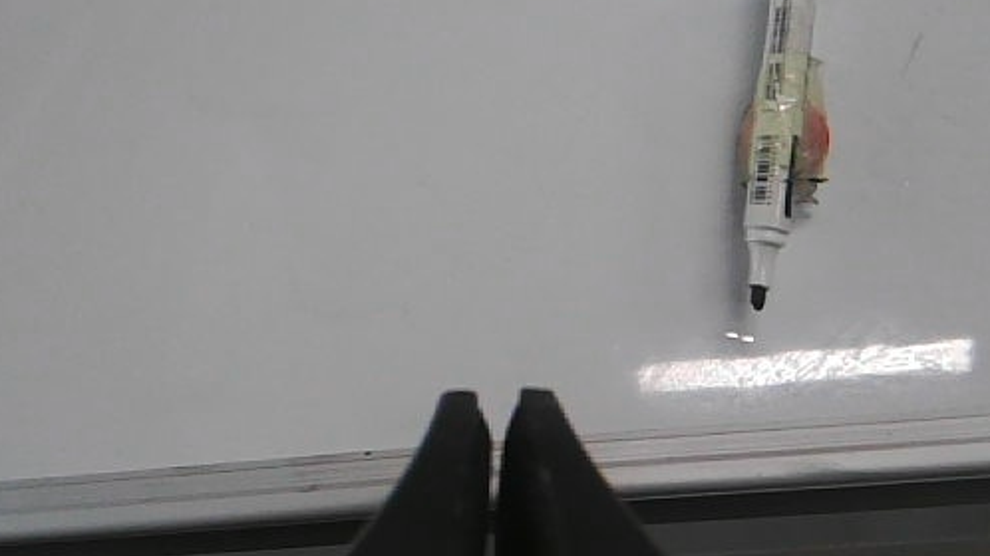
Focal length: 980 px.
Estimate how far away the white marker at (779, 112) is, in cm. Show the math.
Physical span ≈ 1.7 cm
Opposite edges: (752, 109), (803, 115)
Span in the image = sqrt((803 - 752)^2 + (115 - 109)^2) = 51 px
Depth = focal length * physical span / span in the image = 980 * 1.7 / 51 = 32.7 cm
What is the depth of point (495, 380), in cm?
33.2
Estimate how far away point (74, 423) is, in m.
0.338
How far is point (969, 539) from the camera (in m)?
0.326
